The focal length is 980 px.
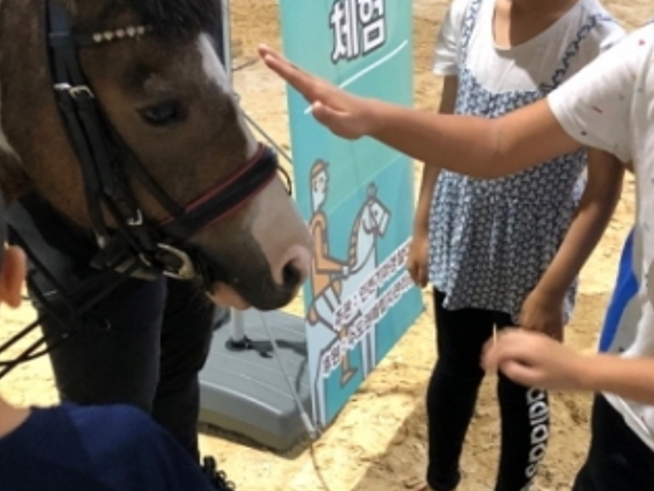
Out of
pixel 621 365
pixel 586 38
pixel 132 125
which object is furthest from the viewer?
pixel 586 38

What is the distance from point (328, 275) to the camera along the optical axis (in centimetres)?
266

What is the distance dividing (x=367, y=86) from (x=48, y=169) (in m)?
1.37

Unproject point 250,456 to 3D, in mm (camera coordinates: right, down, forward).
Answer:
(-228, 633, 2924)

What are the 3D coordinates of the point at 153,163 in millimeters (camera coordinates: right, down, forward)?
(-271, -128, 1511)

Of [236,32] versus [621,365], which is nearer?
[621,365]

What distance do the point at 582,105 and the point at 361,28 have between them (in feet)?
4.17

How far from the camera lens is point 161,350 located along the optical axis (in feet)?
7.32

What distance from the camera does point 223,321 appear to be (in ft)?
10.8

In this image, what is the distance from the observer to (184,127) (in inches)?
59.1

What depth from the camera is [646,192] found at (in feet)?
4.62

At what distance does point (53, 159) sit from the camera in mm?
1503

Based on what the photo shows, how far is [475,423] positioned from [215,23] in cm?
188

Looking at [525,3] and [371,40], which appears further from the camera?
[371,40]

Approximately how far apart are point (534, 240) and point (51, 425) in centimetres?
142

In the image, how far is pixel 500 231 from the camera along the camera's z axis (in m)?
2.10

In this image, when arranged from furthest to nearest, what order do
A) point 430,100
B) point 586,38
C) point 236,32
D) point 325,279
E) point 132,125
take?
1. point 236,32
2. point 430,100
3. point 325,279
4. point 586,38
5. point 132,125

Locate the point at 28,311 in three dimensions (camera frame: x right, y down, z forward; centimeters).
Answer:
(-113, 25, 367)

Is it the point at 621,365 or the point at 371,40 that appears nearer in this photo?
the point at 621,365

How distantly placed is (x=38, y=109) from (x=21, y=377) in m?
1.97

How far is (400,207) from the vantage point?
121 inches

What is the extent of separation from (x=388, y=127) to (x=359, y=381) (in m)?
1.50

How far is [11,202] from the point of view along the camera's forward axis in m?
1.66
